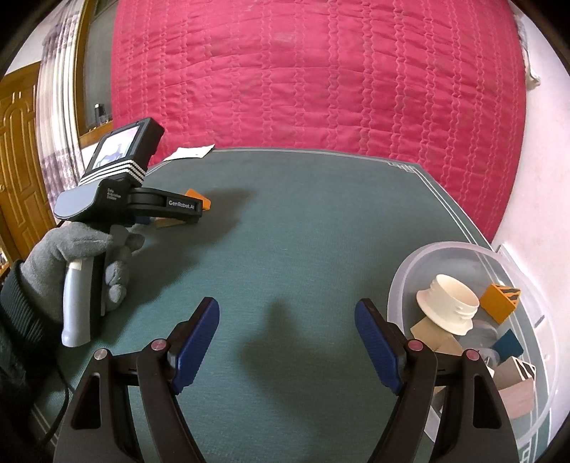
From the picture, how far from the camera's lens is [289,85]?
0.528 metres

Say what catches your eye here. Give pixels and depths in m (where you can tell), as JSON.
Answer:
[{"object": "white threaded cap", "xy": [449, 303], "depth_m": 0.127}, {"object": "clear plastic bin", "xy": [402, 285]}, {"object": "striped orange block", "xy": [499, 303]}]

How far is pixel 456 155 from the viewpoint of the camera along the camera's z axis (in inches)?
20.31

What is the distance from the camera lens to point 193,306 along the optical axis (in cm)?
17.5

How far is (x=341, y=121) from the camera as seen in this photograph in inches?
22.20

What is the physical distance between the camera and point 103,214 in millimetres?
122

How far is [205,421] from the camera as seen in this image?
0.319 feet

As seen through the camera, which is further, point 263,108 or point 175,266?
point 263,108

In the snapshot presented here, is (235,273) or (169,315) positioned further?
(235,273)

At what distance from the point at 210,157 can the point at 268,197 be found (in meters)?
0.330

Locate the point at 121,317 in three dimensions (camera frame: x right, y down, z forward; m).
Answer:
(-0.155, 0.073, 0.155)

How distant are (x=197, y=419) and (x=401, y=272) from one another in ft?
0.613

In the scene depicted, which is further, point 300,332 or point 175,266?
point 175,266

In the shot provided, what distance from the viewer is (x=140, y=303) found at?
0.171 meters

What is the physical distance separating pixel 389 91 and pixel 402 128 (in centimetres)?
11.9

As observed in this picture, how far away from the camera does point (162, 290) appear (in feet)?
0.613

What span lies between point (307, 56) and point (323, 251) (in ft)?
1.920

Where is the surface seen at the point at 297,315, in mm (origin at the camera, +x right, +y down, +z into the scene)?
(10, 61, 171)
